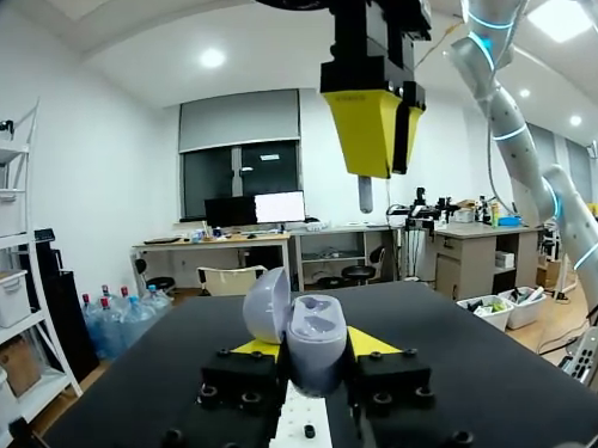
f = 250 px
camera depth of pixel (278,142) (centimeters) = 301
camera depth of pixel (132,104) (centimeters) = 219
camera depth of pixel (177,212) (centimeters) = 300
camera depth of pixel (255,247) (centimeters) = 256
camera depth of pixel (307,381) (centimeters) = 9
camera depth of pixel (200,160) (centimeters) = 304
